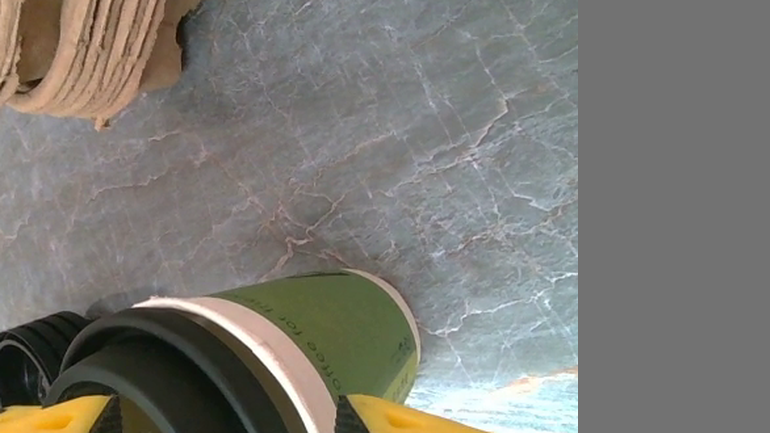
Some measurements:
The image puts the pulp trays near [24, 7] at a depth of 17 centimetres.
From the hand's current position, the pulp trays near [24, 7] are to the left.
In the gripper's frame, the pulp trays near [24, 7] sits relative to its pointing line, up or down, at 6 centimetres up.
